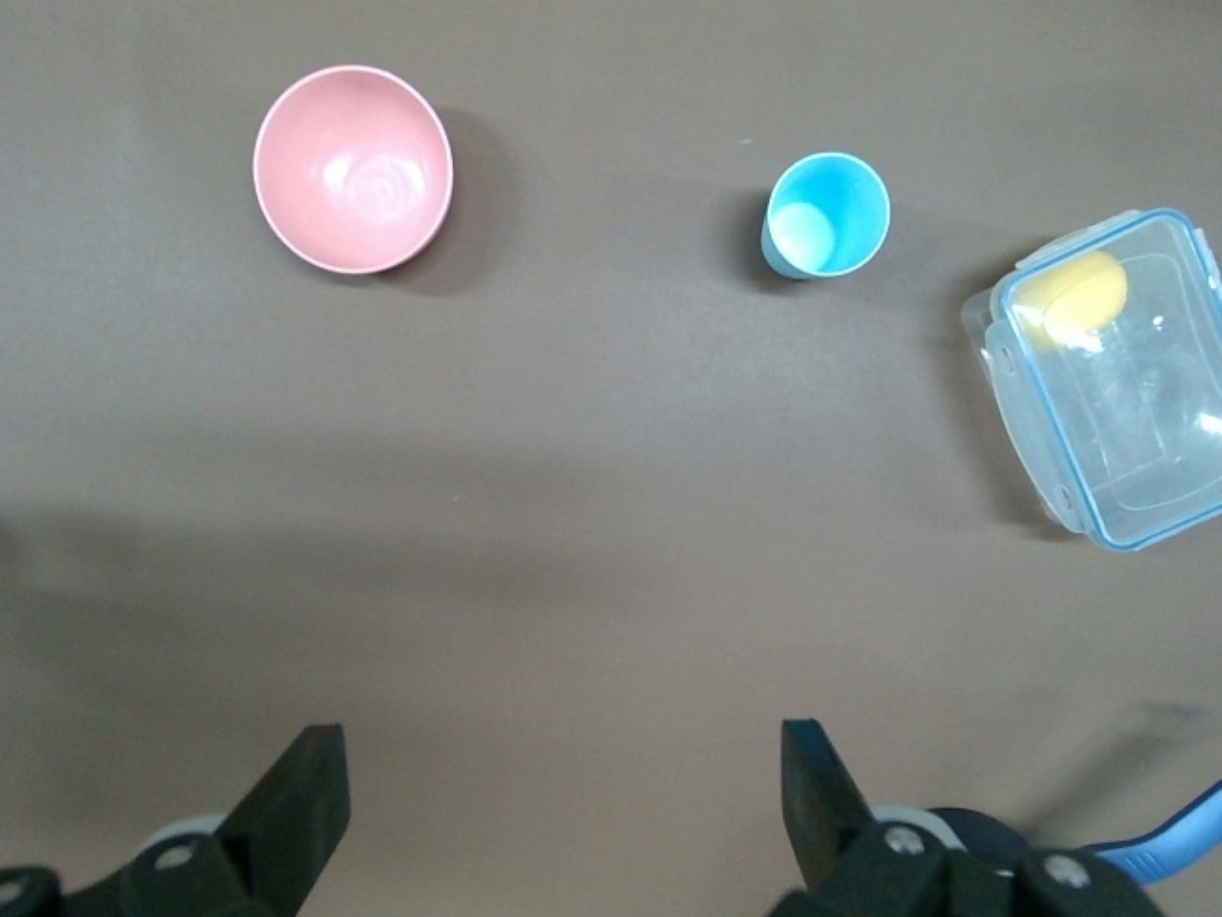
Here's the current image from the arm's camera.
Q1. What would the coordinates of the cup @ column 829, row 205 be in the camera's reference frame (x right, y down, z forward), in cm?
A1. 15.1, -18.0, 51.8

